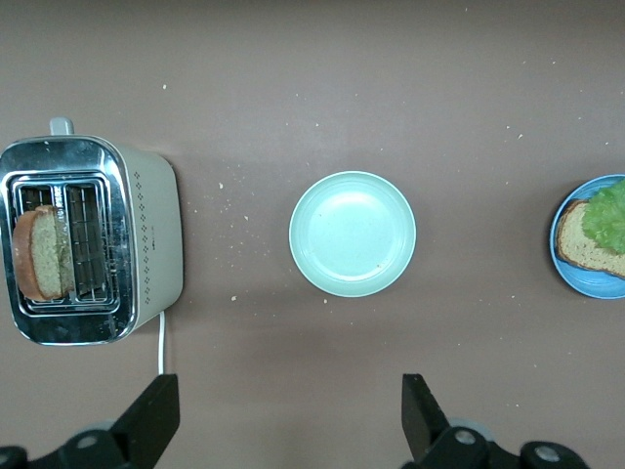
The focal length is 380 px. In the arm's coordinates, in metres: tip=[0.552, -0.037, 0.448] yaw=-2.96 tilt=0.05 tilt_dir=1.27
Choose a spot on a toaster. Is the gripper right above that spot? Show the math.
Toaster: pixel (113, 192)
Where the gripper would land: (315, 241)
Offset right in the image: about -0.225 m
Offset up in the image: about 0.084 m
Image right, in the arm's axes = (cos(yaw), sin(yaw)) = (cos(-2.96), sin(-2.96)) = (-0.984, -0.181)
Image up, in the arm's axes = (-sin(yaw), cos(yaw)) = (0.181, -0.984)
Move = offset right * image right + offset up * image up = -0.225 * (-0.984, -0.181) + 0.084 * (0.181, -0.984) = (0.237, -0.042) m
Goal = tip + move = (0.552, -0.037) + (0.237, -0.042) = (0.789, -0.079) m
Distance to move = sqrt(0.237^2 + (-0.042)^2) = 0.241 m
Lined up (within 0.02 m)? 0.241 >= 0.02, so no
